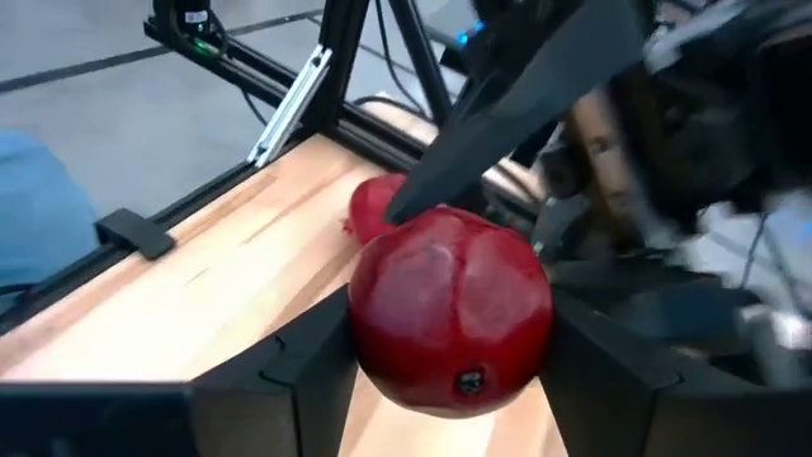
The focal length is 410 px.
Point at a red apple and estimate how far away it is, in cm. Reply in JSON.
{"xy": [452, 293], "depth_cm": 7.9}
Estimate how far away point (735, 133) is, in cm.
12.3
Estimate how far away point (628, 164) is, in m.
0.14
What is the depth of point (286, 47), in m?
2.51
